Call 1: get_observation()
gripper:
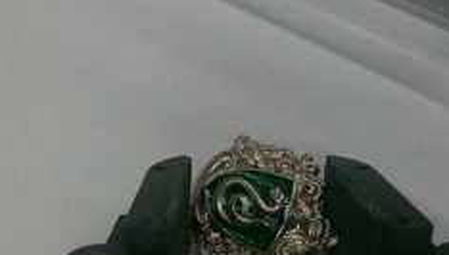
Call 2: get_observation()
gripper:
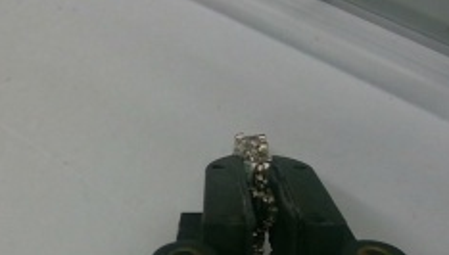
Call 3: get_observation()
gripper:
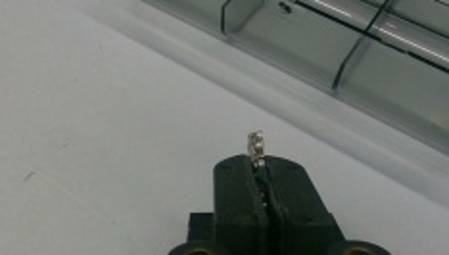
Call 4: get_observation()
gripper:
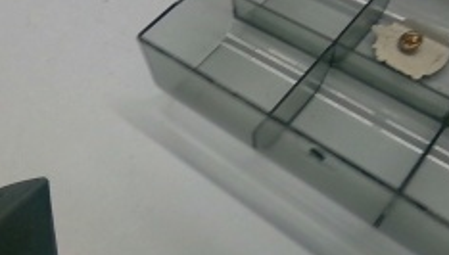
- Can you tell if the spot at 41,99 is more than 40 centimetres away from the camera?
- No.
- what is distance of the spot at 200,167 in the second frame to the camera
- Around 13.8 centimetres.
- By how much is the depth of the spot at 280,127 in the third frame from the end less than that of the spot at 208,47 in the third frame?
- 7.0 centimetres.
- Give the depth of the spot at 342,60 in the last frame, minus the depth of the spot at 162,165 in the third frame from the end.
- 7.6 centimetres.
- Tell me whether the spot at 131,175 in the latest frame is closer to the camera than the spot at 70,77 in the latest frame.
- Yes.
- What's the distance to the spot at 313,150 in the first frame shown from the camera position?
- Around 11.9 centimetres.
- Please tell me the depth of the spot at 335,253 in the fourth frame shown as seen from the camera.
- Around 16.7 centimetres.
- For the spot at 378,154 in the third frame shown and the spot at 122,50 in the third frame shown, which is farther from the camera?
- The spot at 122,50 in the third frame shown.
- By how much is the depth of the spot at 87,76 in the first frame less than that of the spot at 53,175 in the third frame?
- 4.0 centimetres.
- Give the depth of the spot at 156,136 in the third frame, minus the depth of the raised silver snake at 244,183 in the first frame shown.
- 9.4 centimetres.
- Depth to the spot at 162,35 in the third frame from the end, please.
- Around 16.3 centimetres.
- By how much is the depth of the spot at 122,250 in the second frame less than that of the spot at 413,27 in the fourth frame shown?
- 10.0 centimetres.
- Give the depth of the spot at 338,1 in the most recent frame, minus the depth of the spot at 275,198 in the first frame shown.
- 15.7 centimetres.
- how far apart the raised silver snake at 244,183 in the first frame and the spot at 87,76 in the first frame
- Around 6.8 centimetres.
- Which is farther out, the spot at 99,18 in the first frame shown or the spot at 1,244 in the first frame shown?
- The spot at 99,18 in the first frame shown.
